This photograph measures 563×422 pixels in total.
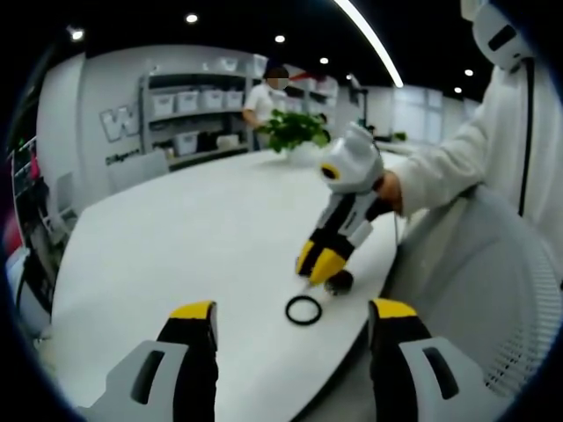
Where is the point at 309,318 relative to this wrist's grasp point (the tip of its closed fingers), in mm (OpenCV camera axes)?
(22, 70, 93)

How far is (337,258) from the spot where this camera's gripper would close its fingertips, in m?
0.106

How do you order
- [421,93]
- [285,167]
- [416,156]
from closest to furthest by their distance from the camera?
[416,156] < [285,167] < [421,93]

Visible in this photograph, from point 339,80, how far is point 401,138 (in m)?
2.577

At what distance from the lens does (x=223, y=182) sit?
0.721 meters

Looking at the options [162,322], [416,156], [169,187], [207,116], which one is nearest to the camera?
[162,322]

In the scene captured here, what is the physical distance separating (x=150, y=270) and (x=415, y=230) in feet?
1.729

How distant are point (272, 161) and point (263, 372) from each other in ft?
3.501

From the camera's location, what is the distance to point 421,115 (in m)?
3.349

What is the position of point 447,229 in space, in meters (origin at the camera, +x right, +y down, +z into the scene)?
(0.266, 0.022, 0.230)

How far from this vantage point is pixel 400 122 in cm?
377.6

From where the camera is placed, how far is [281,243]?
352 mm

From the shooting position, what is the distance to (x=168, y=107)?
1.484 m

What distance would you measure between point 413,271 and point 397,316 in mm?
239

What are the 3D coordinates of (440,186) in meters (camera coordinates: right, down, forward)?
(0.246, -0.048, 0.228)

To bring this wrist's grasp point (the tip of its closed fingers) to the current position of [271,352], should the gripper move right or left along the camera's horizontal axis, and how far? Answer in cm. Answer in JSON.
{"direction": "left", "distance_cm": 2.3}

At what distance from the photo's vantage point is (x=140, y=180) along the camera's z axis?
0.917m

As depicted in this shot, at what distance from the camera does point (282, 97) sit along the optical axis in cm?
159.0

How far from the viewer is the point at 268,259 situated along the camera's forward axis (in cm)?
31.1

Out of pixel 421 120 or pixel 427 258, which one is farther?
pixel 421 120

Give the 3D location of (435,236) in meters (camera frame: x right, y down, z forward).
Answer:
(0.258, 0.037, 0.255)

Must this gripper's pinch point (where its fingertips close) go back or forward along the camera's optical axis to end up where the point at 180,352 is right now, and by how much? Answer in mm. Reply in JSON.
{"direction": "back", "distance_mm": 64}

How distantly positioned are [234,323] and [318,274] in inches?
4.80

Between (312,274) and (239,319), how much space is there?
110mm

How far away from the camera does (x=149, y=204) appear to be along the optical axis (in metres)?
0.548

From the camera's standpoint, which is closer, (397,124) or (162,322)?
(162,322)

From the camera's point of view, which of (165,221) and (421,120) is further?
(421,120)
